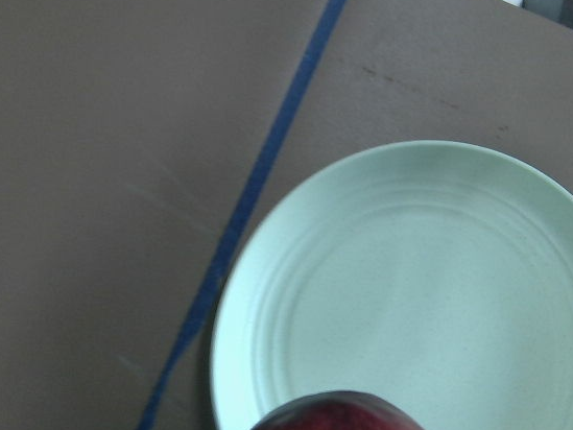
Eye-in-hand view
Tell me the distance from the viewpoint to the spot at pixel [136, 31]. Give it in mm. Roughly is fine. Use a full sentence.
The distance from the camera to the spot at pixel [136, 31] is 287mm.
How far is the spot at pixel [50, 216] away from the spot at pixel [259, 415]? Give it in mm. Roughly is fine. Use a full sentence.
Between the spot at pixel [50, 216] and the spot at pixel [259, 415], the distance is 158mm.
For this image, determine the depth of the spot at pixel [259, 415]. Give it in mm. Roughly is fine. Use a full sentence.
The estimated depth of the spot at pixel [259, 415] from the camera is 250mm.
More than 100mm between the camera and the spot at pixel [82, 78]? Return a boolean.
True
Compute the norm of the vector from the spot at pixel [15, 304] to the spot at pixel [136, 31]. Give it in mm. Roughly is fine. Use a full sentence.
Measured point to point, the spot at pixel [15, 304] and the spot at pixel [136, 31] are 169mm apart.
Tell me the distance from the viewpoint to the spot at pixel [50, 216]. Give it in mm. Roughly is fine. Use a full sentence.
Looking through the camera, the spot at pixel [50, 216] is about 272mm away.
